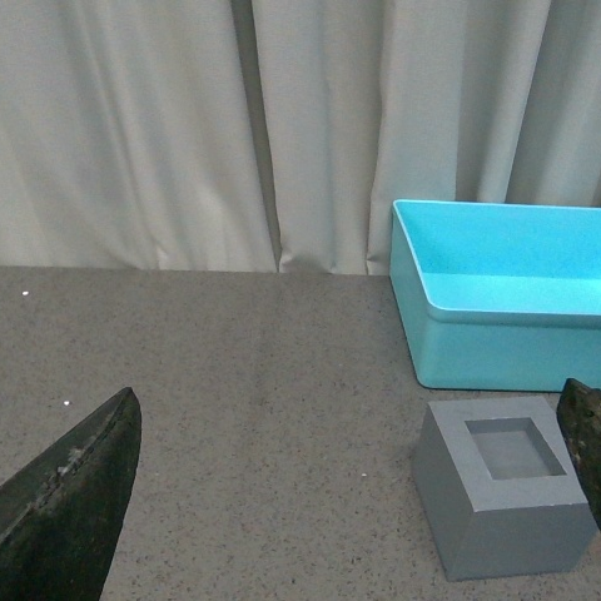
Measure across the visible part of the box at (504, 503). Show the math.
True size ≈ 11.6 cm
Edges: (495, 400), (511, 574)
Apparent size = √((511 − 495)² + (574 − 400)²) = 175 px
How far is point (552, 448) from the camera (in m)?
0.330
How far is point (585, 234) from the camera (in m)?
0.638
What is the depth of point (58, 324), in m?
0.563
